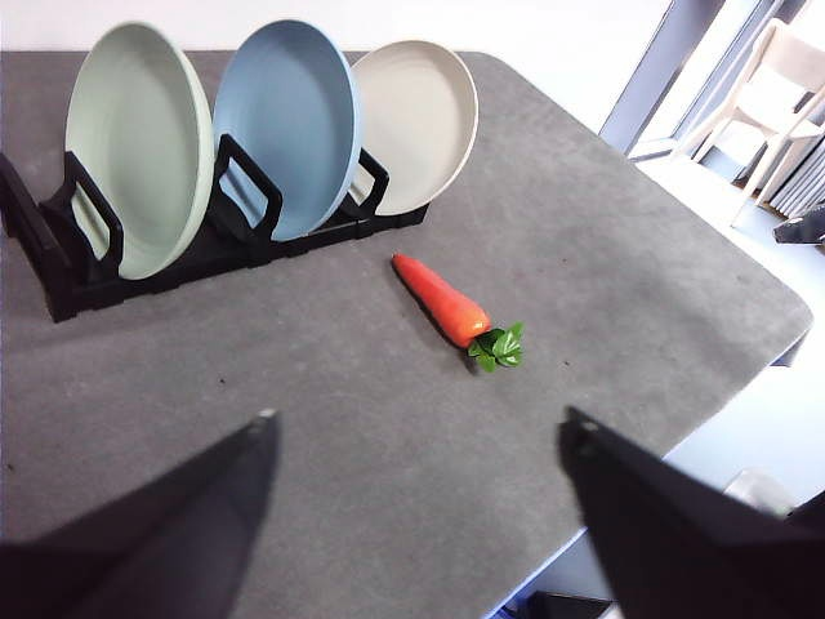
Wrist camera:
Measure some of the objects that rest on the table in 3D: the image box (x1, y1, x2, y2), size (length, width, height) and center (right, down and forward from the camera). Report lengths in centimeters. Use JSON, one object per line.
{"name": "orange toy carrot", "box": [392, 254, 523, 371], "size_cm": [17.0, 4.5, 4.4], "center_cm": [3.5, 0.0, 58.2]}

